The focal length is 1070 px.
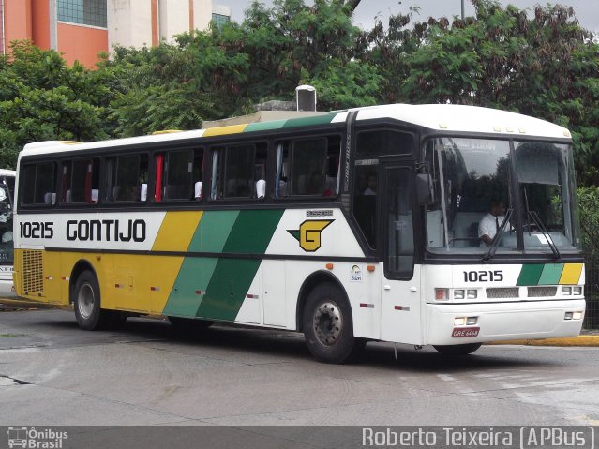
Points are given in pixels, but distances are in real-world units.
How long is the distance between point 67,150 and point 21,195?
6.46 ft

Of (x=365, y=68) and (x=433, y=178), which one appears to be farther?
(x=365, y=68)

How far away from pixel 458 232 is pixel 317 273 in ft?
7.44

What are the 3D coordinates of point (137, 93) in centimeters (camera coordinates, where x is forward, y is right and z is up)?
(3422, -517, 418)

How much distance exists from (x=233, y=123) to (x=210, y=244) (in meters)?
2.38

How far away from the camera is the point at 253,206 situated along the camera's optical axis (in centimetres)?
1527

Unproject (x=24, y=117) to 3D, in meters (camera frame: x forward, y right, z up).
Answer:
(35.13, -8.98, 3.49)

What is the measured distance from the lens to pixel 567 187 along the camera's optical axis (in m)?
13.7

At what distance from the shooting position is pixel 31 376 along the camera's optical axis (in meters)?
13.1

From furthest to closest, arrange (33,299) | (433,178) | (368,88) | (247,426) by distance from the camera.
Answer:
(368,88), (33,299), (433,178), (247,426)

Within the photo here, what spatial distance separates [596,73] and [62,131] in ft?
55.9

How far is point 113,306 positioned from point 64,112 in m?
17.7

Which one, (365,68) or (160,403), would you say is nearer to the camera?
(160,403)

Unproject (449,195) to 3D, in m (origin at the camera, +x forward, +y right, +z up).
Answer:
(12.70, 1.77, 0.34)

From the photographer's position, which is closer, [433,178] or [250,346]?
[433,178]

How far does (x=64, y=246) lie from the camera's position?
1983 cm

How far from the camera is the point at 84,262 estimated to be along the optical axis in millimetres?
19470

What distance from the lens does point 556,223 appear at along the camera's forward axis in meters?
13.5

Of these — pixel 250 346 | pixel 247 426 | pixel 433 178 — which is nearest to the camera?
pixel 247 426

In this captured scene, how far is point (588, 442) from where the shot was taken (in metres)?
8.21

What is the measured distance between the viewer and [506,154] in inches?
520

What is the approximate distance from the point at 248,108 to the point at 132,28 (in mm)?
41924

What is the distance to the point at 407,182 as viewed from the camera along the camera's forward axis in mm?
12945
